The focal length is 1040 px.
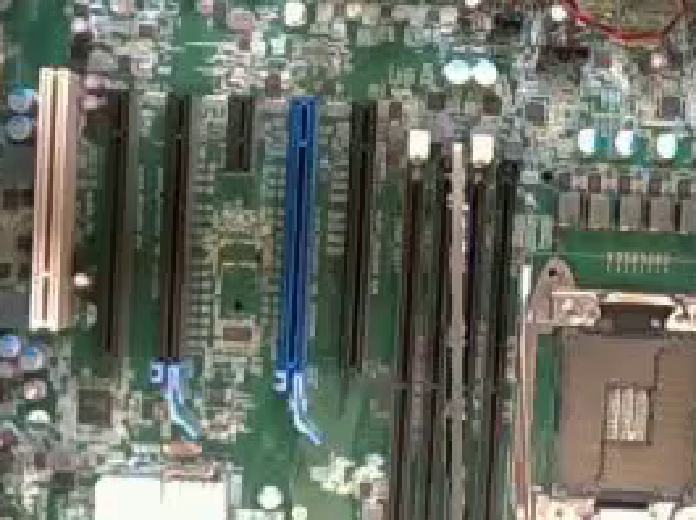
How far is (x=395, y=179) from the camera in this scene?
0.35 meters

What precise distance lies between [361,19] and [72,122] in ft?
0.33

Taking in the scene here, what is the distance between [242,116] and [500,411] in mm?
131

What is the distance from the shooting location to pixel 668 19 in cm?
34.5

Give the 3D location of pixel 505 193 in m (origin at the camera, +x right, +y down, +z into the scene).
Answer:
(0.052, -0.022, 0.344)

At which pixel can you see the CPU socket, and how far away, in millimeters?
[621, 416], 349 millimeters

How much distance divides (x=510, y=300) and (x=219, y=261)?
99mm

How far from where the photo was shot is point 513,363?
34.9 cm

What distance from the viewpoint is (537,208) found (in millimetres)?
348

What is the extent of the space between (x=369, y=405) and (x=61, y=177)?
12.6cm

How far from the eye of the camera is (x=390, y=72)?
1.141 ft

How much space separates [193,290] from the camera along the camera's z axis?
0.35m

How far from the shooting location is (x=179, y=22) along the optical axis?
0.35 meters

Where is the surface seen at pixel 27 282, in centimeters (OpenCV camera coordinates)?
(-10.8, 0.8, 35.0)

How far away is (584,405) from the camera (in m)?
0.35
